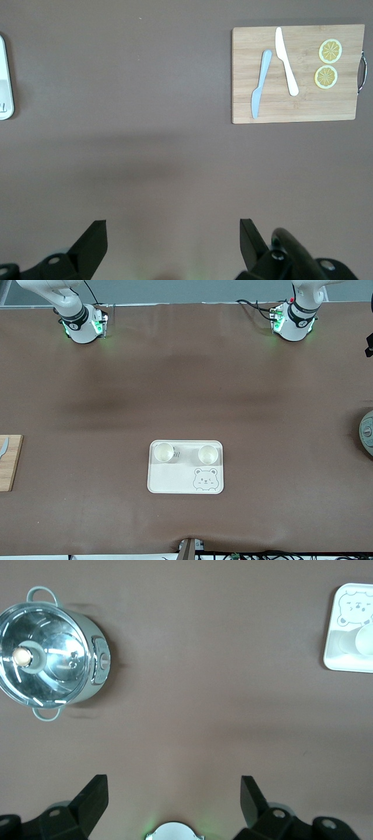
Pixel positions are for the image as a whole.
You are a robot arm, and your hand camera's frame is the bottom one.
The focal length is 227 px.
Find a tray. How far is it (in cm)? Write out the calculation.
Position in the image: (344, 662)
Opposite edges: (348, 583), (348, 671)
Span in pixels = 671 − 583 = 88 px
True span ≈ 22.5 cm
Depth = focal length × true span ÷ span in pixels = 227 × 22.5 ÷ 88 = 58.0 cm
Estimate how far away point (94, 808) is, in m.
0.13
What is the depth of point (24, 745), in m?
0.70
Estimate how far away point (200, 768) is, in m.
0.69
